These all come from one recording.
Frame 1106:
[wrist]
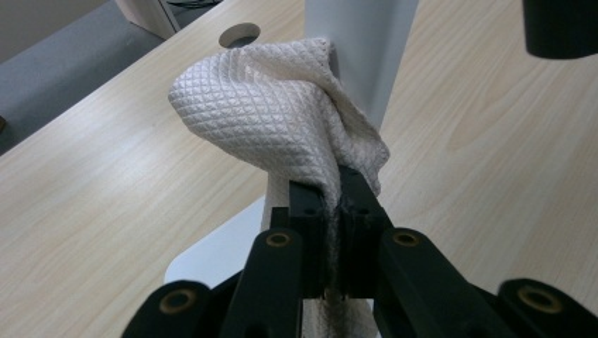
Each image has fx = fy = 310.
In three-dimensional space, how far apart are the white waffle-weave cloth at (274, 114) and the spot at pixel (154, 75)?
317 millimetres
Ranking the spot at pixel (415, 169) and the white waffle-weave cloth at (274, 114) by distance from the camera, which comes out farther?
the spot at pixel (415, 169)
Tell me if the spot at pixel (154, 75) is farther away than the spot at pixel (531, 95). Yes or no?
yes
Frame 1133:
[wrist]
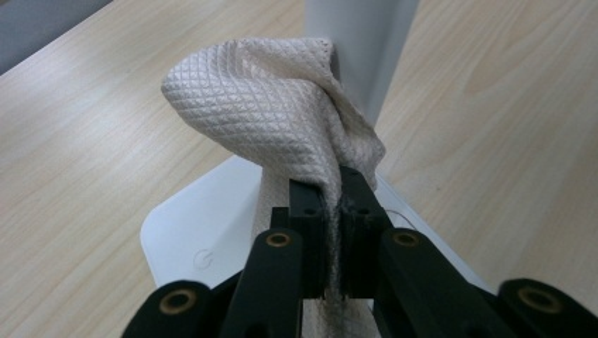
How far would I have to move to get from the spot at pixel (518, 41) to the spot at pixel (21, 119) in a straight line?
379 millimetres
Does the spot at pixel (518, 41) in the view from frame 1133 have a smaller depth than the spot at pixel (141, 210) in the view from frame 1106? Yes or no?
yes
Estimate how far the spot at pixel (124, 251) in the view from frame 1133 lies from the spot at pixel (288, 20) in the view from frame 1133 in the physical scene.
212 millimetres
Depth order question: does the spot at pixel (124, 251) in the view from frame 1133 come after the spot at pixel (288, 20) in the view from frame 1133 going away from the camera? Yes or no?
no
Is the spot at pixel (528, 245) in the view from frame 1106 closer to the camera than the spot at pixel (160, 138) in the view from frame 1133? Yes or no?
yes
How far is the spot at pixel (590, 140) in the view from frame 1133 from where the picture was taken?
164 millimetres
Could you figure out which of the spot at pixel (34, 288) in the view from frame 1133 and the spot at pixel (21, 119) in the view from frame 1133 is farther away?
the spot at pixel (21, 119) in the view from frame 1133
